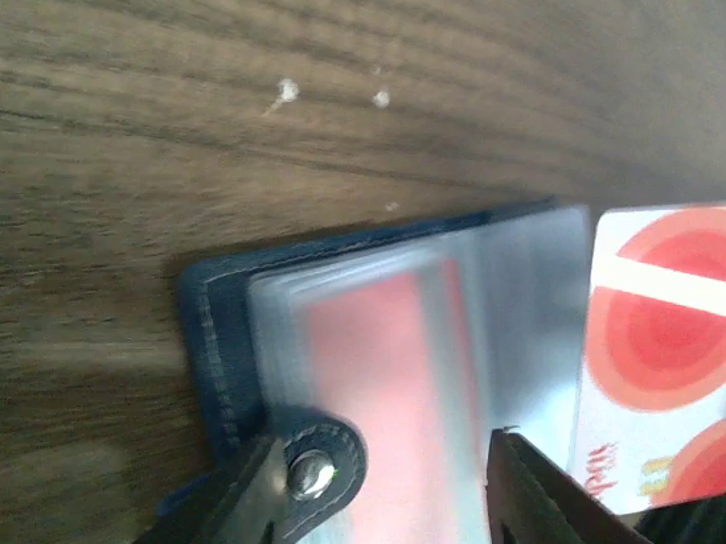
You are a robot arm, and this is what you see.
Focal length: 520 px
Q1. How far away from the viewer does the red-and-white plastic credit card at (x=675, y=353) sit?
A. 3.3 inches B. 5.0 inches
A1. B.

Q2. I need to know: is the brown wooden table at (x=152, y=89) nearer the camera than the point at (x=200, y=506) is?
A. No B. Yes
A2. A.

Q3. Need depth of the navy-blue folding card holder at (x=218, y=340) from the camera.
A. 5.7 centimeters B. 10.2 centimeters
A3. B.

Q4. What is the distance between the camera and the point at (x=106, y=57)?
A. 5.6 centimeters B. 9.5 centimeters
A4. B.

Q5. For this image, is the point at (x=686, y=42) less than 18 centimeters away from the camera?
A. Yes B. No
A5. B.

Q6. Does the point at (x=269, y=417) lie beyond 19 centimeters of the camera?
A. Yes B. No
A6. B.

